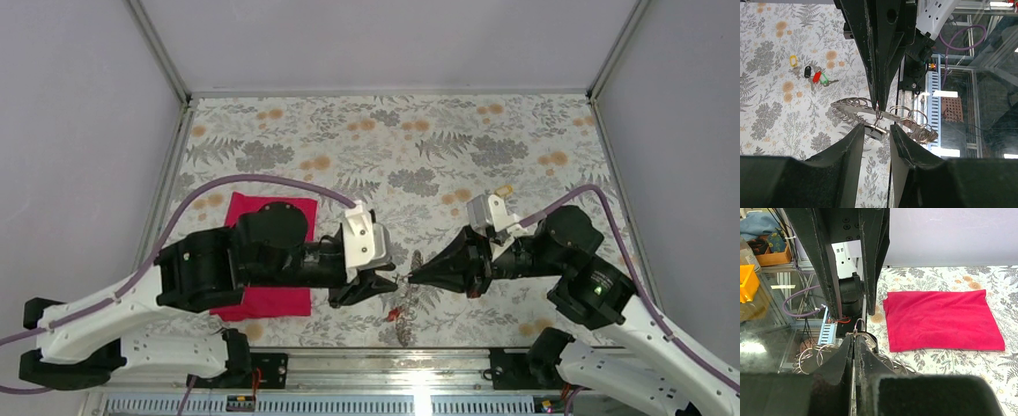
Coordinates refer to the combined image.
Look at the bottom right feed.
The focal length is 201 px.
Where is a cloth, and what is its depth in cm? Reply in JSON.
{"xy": [941, 319], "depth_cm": 56.3}
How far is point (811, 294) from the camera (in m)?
0.702
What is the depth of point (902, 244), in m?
0.768
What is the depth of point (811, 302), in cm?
67.4
